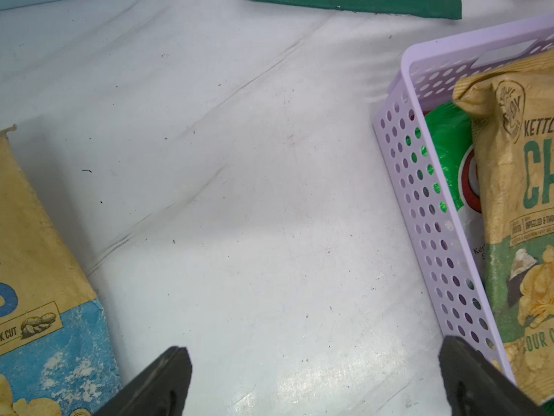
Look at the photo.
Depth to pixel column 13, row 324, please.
216 mm
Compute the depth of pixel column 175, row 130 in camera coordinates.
247 mm
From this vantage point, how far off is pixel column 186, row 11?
262 mm
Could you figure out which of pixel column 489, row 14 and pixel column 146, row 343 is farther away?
Pixel column 489, row 14
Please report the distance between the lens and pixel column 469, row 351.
76 mm
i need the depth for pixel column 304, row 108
258 mm
